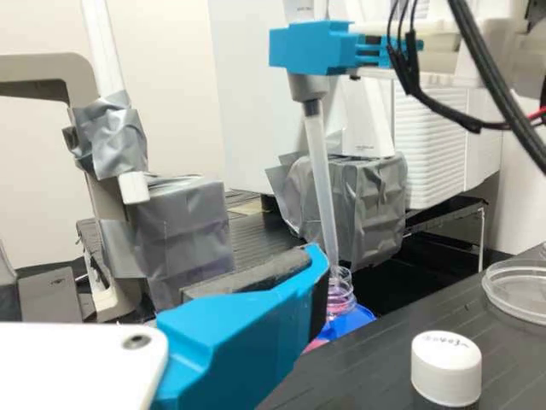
Q: how far is it the spot at 84,227 to the spot at 494,176
Report lengths in mm. Answer in a sentence.
A: They're about 774 mm apart.
Q: quick q: the spot at 179,258 farther from cam than the spot at 154,120?
A: No
Q: Could you tell me how far apart the spot at 8,164 and the spot at 154,120 really are, in mm? Tell me briefly.
A: approx 358 mm
Q: Taking 400 mm as the threshold, is the spot at 8,164 beyond it from the camera?
A: Yes
Q: What's the distance to the spot at 494,176 from the camera position, in mm? Tell me briefly.
A: 698 mm, roughly.
